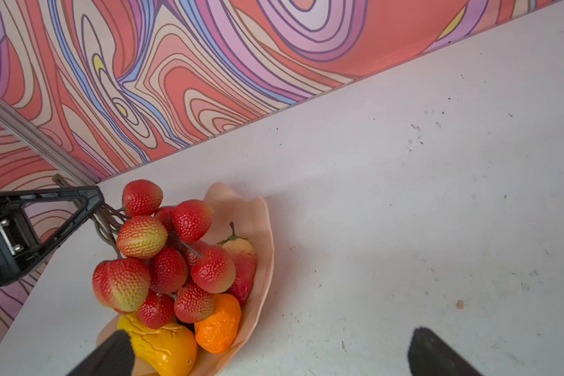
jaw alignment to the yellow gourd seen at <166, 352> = Left by 9.6 centimeters, down by 18.6 centimeters
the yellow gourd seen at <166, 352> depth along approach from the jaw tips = 12.4 centimeters
